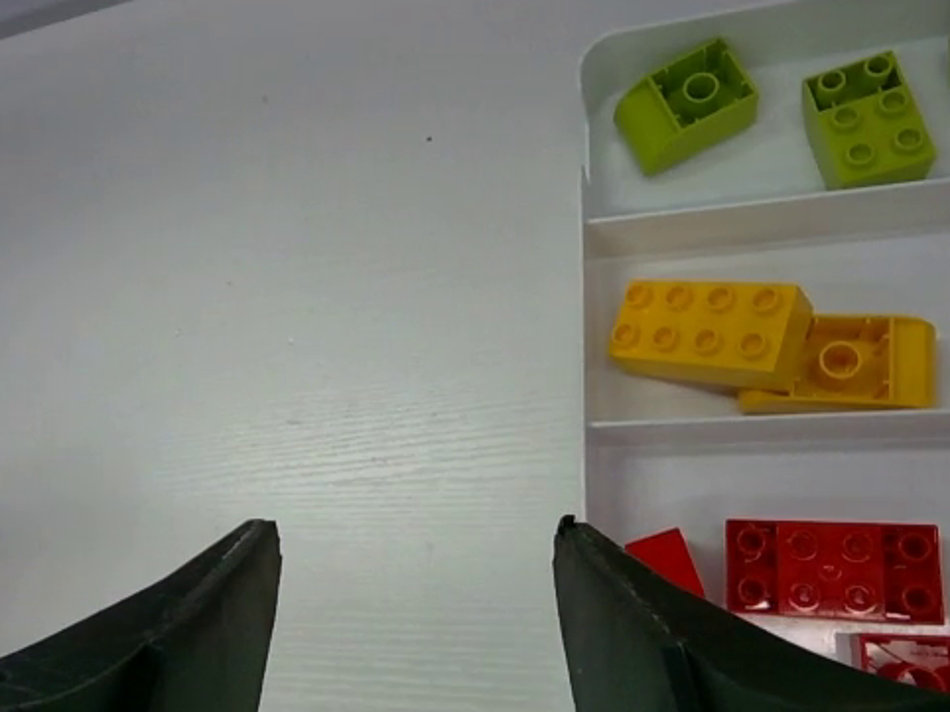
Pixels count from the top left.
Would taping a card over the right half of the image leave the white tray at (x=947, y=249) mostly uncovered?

no

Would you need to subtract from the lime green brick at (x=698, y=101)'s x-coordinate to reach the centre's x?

yes

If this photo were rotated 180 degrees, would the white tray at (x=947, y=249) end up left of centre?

yes

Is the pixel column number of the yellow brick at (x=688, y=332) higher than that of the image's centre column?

yes

